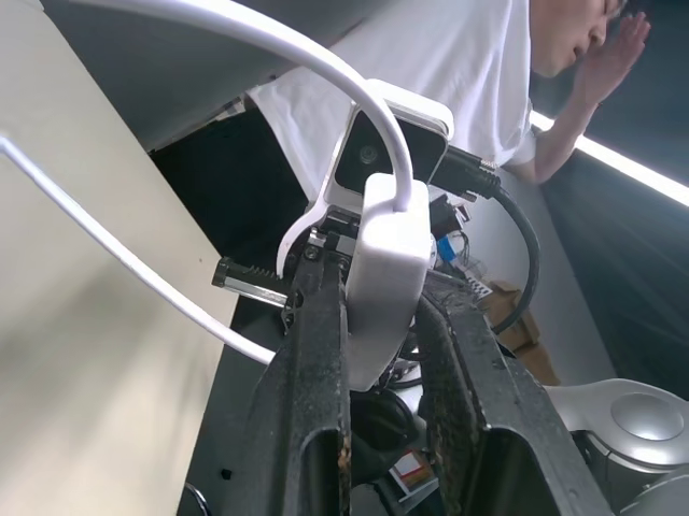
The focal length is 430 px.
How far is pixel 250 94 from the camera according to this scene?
772mm

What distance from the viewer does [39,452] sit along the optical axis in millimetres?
210

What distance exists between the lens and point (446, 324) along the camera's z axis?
0.245 feet

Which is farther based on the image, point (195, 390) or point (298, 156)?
point (298, 156)

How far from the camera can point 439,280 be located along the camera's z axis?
0.361ft

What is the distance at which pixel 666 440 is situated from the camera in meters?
0.261

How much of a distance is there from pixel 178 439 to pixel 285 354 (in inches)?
12.05

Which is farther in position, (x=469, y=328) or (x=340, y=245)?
(x=340, y=245)

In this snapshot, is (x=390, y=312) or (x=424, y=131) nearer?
(x=390, y=312)

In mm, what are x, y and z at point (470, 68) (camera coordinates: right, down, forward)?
(220, -335, 734)

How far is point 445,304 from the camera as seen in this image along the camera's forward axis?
80 mm

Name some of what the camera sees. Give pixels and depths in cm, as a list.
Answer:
- switch (382, 280): 8.7 cm
- person (484, 55): 72.6 cm

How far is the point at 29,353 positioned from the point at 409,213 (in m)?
0.247

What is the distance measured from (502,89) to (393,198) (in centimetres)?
78.7

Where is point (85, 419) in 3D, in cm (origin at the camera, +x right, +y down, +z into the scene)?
(-15.2, 9.4, 24.6)

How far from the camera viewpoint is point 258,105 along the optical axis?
759mm

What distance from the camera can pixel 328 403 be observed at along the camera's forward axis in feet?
0.197

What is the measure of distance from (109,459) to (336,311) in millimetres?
246
